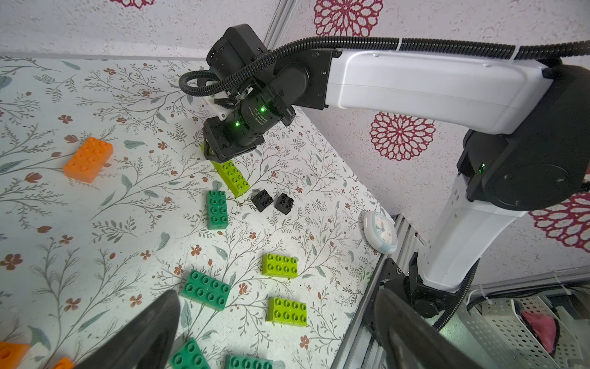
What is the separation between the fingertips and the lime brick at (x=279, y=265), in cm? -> 28.4 centimeters
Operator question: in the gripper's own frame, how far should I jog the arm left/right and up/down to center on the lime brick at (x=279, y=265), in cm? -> left by 0.2 centimeters / down by 20.0 centimeters
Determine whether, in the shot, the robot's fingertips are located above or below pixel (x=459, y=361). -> above
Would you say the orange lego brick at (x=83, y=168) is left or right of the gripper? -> left
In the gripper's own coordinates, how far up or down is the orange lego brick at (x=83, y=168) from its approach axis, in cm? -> down by 2.9 centimeters
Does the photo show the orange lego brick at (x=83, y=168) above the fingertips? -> yes
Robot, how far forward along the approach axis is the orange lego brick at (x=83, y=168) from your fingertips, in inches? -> 8.3 inches
